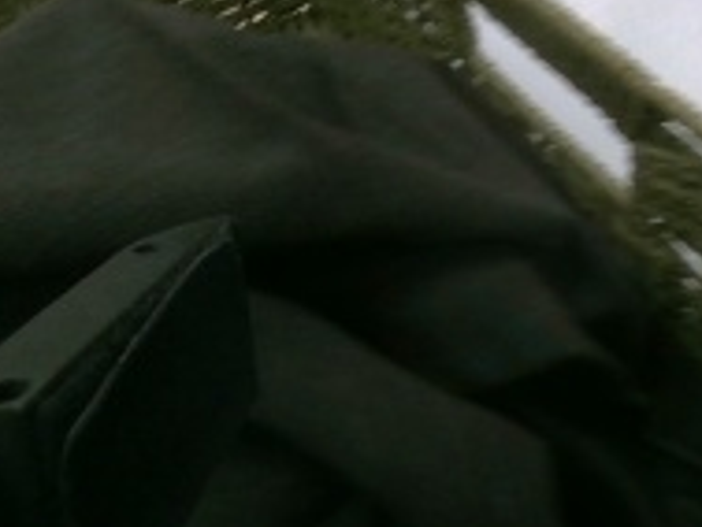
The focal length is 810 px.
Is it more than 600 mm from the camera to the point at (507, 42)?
no
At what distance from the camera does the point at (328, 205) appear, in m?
0.165 m
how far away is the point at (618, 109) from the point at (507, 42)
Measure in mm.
187 mm
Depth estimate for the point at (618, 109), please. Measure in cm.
18.9 cm
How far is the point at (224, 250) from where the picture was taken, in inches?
3.6 in
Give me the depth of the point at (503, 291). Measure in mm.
170 mm
